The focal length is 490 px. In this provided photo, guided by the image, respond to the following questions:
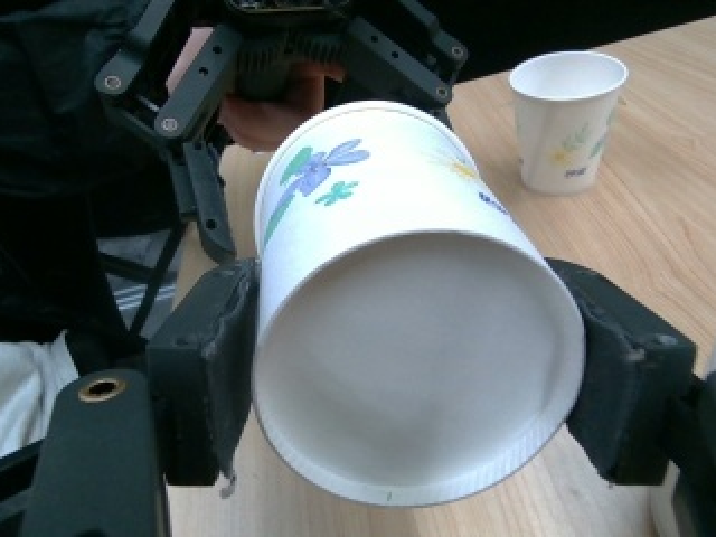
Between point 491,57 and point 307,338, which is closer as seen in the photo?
point 307,338

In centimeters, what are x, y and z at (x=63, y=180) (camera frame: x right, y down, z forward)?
(-20.3, -6.1, 33.3)

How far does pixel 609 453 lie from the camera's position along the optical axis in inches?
2.92

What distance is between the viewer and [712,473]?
0.063 metres

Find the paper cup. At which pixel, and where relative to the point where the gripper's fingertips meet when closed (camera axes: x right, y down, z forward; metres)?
(410, 336), offset (0.000, 0.004, -0.037)

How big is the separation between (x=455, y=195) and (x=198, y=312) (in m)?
0.045

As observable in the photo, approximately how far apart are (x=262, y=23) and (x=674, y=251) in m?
0.269

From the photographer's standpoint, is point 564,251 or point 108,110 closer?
point 108,110

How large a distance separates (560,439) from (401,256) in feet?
0.649

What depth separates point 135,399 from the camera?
0.209ft

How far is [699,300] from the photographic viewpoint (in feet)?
0.875

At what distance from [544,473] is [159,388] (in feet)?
0.662

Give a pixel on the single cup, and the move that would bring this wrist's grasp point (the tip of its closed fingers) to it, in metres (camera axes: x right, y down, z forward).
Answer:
[564, 117], offset (0.122, -0.102, 0.193)

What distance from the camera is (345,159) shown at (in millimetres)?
93

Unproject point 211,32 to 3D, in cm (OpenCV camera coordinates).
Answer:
(-5.2, -8.4, 17.2)

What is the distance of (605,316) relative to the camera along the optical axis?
0.076 m

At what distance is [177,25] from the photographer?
173 millimetres

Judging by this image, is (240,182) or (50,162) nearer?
(50,162)

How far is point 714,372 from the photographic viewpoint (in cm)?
6.7
